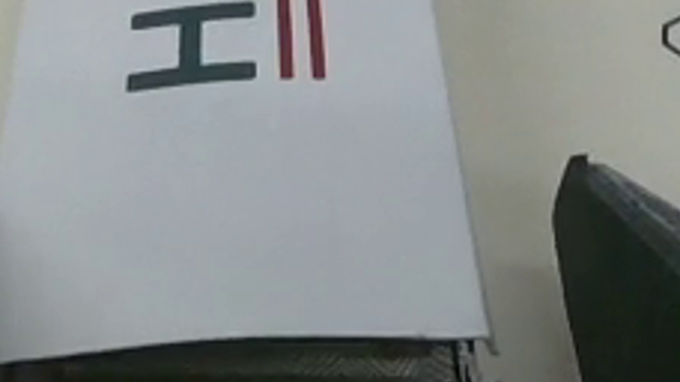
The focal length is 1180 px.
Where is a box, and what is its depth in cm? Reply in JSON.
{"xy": [228, 305], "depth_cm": 12.5}
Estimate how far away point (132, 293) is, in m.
0.127
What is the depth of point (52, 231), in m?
0.134
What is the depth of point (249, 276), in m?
0.127
